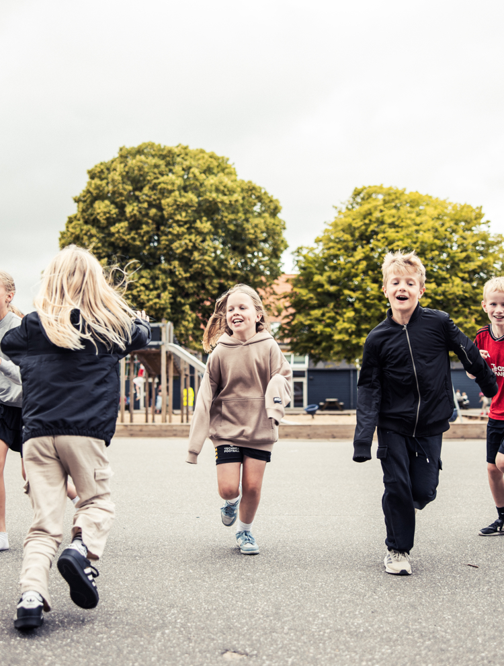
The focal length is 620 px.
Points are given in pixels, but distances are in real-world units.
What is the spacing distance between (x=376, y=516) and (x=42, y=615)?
324 centimetres

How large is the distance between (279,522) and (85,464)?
262cm

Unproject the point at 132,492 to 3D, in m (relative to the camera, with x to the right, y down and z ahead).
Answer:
(-1.30, 1.73, 6.74)

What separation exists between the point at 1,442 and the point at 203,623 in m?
2.08

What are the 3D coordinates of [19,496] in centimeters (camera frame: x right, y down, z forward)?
(-238, 167, 632)

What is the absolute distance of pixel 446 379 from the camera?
399cm

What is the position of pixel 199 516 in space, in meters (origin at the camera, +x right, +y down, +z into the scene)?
(-0.46, 1.61, 5.43)

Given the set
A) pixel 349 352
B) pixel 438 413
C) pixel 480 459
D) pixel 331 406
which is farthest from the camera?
pixel 331 406

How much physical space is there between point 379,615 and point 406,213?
2796cm

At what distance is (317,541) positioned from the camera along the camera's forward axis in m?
4.52

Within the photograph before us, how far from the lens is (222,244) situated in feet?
94.9

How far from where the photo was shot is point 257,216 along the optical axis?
3003 cm

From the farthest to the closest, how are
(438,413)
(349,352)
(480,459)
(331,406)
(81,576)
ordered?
1. (331,406)
2. (349,352)
3. (480,459)
4. (438,413)
5. (81,576)

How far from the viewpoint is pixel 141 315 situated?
3.55 m

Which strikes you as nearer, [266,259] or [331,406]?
[266,259]

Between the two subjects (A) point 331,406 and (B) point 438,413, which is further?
(A) point 331,406

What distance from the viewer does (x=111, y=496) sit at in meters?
6.45

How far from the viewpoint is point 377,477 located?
7.76 metres

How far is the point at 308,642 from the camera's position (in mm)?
2676

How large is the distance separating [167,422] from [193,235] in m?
12.7

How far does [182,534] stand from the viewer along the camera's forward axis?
4.75m

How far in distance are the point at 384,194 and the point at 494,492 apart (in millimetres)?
27427
